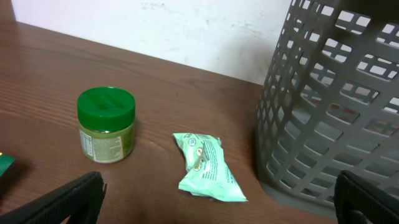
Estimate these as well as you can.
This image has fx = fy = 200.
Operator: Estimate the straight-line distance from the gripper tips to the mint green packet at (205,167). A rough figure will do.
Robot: ~0.15 meters
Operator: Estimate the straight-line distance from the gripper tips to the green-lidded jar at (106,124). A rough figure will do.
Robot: ~0.17 meters
